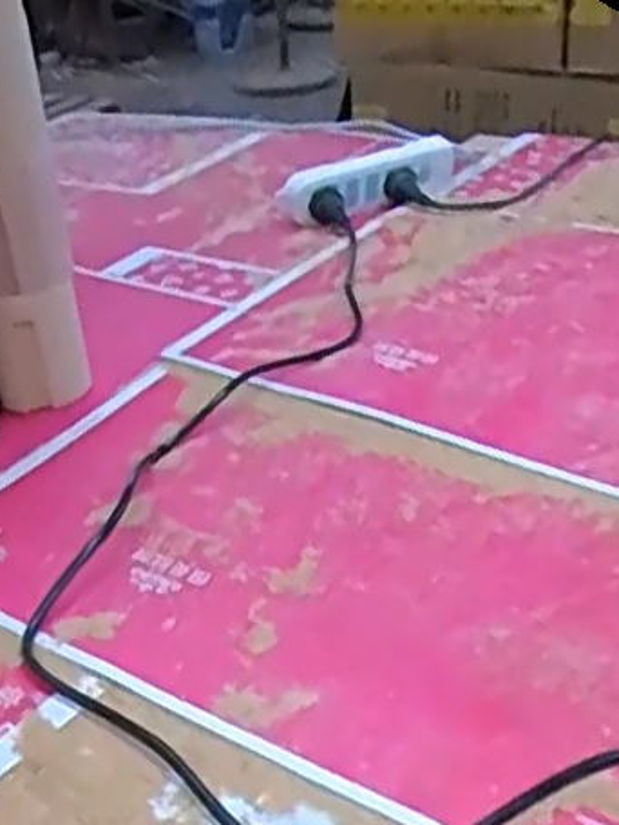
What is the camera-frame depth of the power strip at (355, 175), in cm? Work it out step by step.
Opposite edges: (276, 198), (455, 156)
Real size across the view ~ 19.6 cm
Size in the image = sqrt((455 - 276)**2 + (198 - 156)**2) = 184 px
Focal length ~ 1160 px
Distance = focal length * real size / size in the image = 1160 * 19.6 / 184 = 123.6 cm
